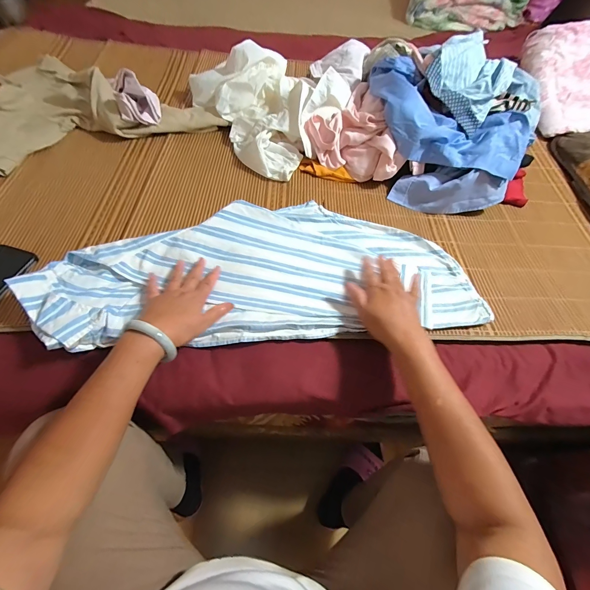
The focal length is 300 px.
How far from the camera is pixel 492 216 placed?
655 mm

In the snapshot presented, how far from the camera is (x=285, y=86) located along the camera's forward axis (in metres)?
0.688

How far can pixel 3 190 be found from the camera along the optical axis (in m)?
0.568

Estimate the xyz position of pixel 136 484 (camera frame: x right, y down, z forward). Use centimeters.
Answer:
(-21.8, 26.0, 40.5)

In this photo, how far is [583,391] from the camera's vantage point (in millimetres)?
455

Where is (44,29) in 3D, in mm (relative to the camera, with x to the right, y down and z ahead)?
(-690, -729, 812)

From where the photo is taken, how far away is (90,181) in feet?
2.024

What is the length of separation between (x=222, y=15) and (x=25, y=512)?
1560mm

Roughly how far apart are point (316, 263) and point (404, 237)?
195 mm

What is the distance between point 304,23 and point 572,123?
3.499ft

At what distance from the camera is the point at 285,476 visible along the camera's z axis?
755 mm

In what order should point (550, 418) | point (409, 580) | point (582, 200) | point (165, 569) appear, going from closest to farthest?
point (409, 580), point (165, 569), point (550, 418), point (582, 200)

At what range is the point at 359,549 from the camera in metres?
0.398

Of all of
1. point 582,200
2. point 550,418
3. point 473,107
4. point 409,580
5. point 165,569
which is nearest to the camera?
point 409,580

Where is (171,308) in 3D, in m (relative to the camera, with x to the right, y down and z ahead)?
(-0.171, 0.019, 0.409)

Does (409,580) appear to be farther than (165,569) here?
No

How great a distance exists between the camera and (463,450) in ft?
1.047

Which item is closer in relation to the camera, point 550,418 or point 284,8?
point 550,418

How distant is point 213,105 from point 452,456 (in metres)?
0.867

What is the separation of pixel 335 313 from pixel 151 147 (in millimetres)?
578

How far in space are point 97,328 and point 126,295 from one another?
6.8 centimetres

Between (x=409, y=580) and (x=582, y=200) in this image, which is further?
(x=582, y=200)

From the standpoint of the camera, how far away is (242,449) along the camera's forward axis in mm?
766
